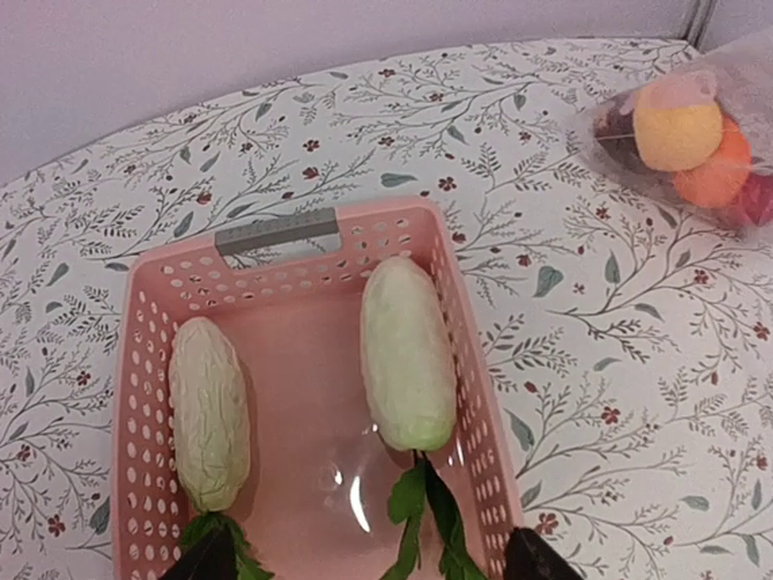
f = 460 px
<question>Which side edge, right or left, would the bag near (707, 138) leave the frame through if it took the longest horizontal path out?
A. left
B. right</question>
<answer>A</answer>
<question>If the goal is to get the orange near (711, 185) nearer the photo's vertical midline, should I tap its left or right side?
A. right
B. left</question>
<answer>A</answer>
<question>In the camera image, does the orange near (711, 185) fail to be on the gripper's right?
A. yes
B. no</question>
<answer>B</answer>
